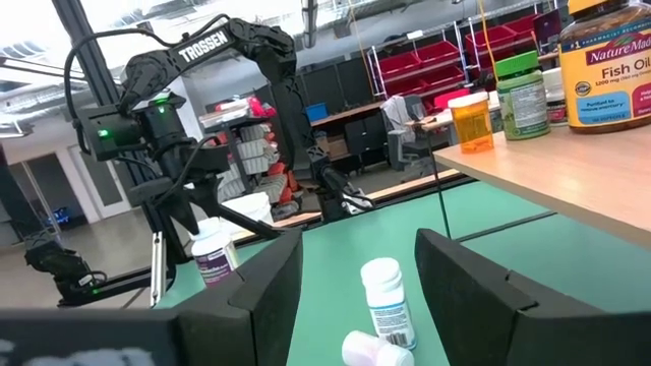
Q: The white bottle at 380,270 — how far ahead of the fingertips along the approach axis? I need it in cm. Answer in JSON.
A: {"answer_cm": 17.6}
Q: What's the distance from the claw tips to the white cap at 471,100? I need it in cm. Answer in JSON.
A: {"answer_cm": 34.3}
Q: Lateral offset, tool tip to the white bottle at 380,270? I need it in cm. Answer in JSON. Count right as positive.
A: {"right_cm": 4.2}
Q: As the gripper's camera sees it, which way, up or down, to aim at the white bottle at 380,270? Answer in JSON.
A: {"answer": "down"}
